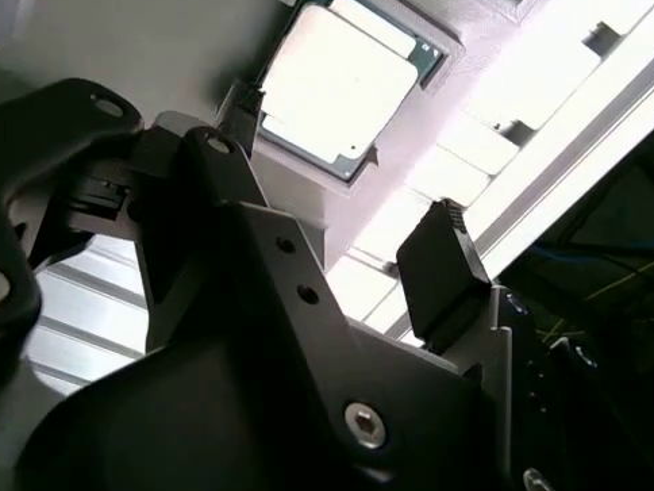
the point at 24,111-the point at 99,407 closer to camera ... The point at 99,407
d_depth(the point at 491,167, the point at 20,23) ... 45 millimeters
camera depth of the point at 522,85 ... 197 millimeters
